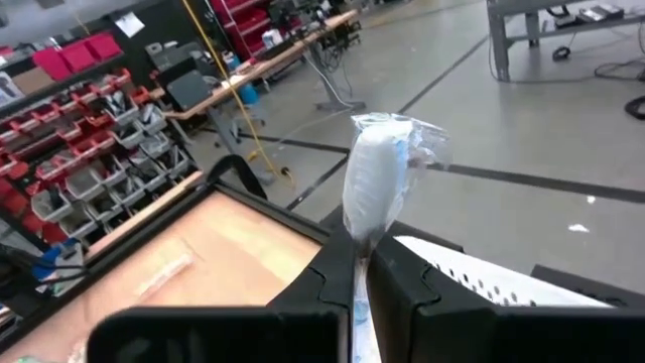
The wrapped blue toothbrush located at column 375, row 182 sits nine centimetres from the camera.
Point column 330, row 55 sits three hundred nineteen centimetres from the camera.
Taking depth into account, point column 471, row 221 and the wrapped blue toothbrush located at column 375, row 182 are one hundred fifty-four centimetres apart.
From the lens, point column 623, row 280 is about one hundred three centimetres away.
Of the pair point column 265, row 67 and point column 471, row 221, the one farther out is point column 265, row 67.
As far as I can tell, point column 165, row 175 is two hundred thirteen centimetres from the camera.
